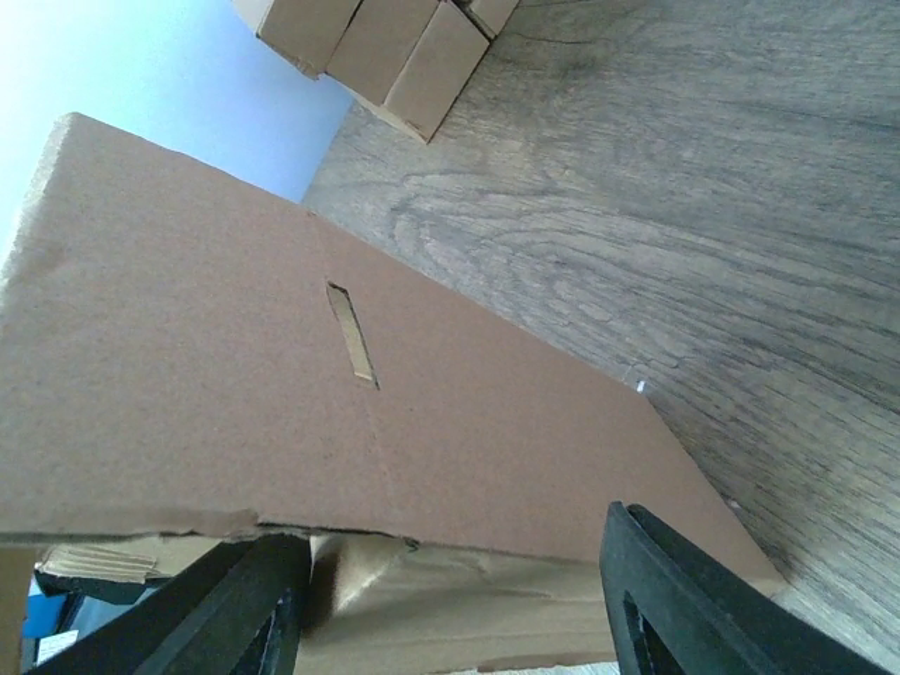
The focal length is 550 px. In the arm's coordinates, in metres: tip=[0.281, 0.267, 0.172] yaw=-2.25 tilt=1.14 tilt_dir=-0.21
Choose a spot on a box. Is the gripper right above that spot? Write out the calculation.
Box: pixel (283, 381)
Where the gripper would land: (456, 535)
Error right in the picture ≈ -0.005 m
Error up in the picture ≈ 0.019 m
Picture right, in the arm's axes = (cos(yaw), sin(yaw)) = (cos(-2.25), sin(-2.25)) = (-0.628, -0.778)
Picture up, in the arm's axes = (-sin(yaw), cos(yaw)) = (0.778, -0.628)
Move = error right · picture right + error up · picture up = -0.005 · (-0.628, -0.778) + 0.019 · (0.778, -0.628) = (0.018, -0.008) m
New position = tip + move = (0.281, 0.267) + (0.018, -0.008) = (0.299, 0.259) m
Length of the move = √(0.018² + (-0.008)²) = 0.01970 m
Lined up (within 0.02 m)? 0.01970 < 0.02, so yes
